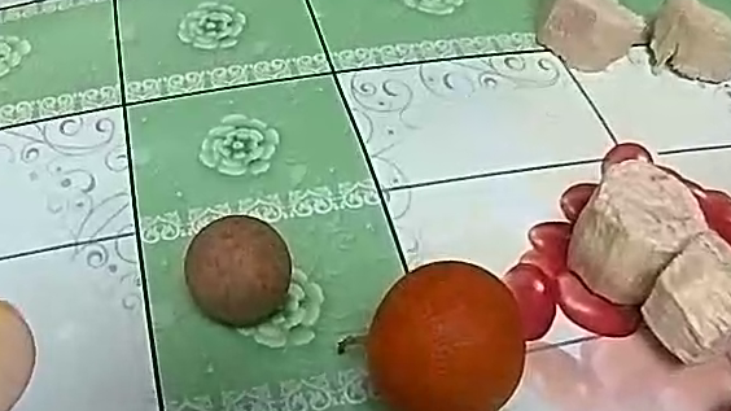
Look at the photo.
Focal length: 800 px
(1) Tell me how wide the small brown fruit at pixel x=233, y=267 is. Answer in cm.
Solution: 2.1 centimetres
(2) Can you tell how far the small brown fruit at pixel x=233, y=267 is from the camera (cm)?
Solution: 15.7 centimetres
